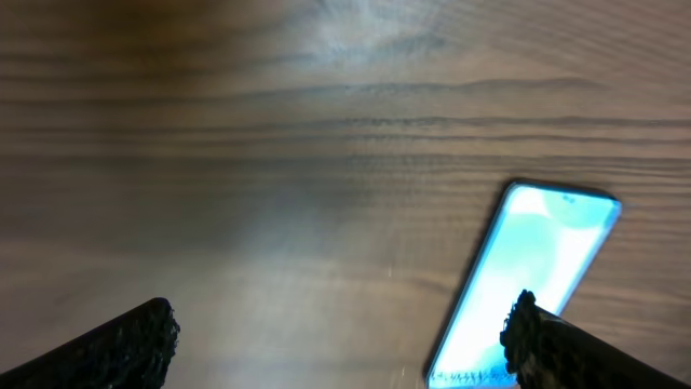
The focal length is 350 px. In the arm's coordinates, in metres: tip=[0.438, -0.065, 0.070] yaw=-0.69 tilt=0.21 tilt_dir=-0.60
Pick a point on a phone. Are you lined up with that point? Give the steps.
Phone: at (555, 217)
Spot straight below the gripper: (309, 194)
Offset right in the picture ≈ 0.133 m
Offset up in the picture ≈ -0.020 m
Picture right, in the arm's axes = (cos(yaw), sin(yaw)) = (cos(-0.69), sin(-0.69)) = (0.771, -0.637)
Picture up, in the arm's axes = (-sin(yaw), cos(yaw)) = (0.637, 0.771)
Move = offset right × picture right + offset up × picture up = 0.133 × (0.771, -0.637) + (-0.020) × (0.637, 0.771) = (0.090, -0.100) m
Target = tip + move = (0.438, -0.065) + (0.090, -0.100) = (0.528, -0.165) m
Length of the move = √(0.090² + (-0.100)²) = 0.135 m
Lined up (within 0.02 m)? 0.135 ≥ 0.02, so no
